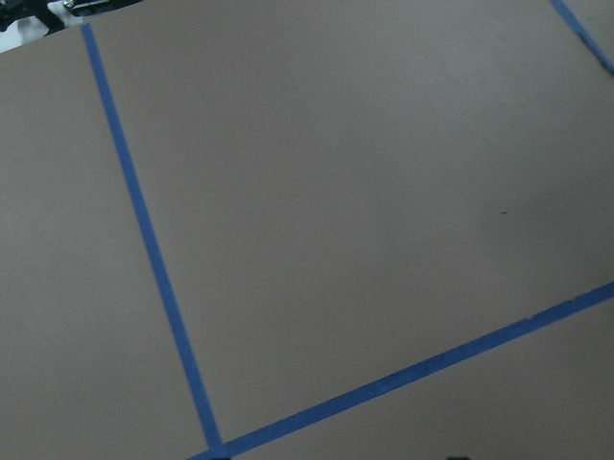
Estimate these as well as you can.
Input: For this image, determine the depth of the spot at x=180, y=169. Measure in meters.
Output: 0.368 meters
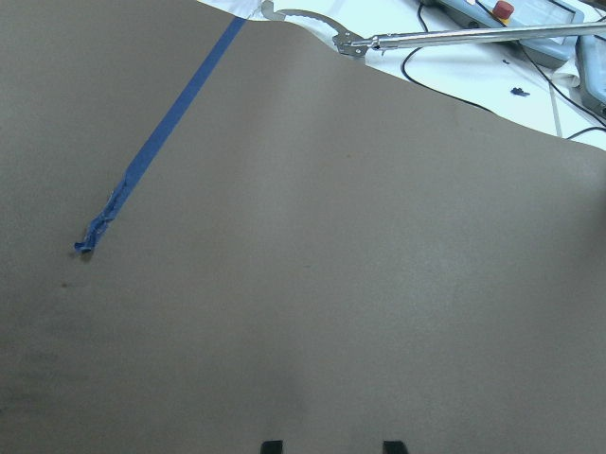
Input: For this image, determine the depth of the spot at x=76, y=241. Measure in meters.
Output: 0.260 meters
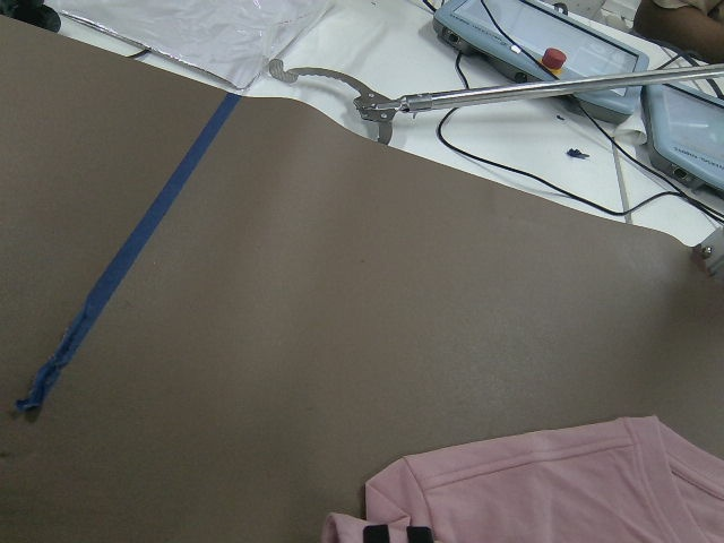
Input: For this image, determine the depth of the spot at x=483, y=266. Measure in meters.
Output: 0.339 meters
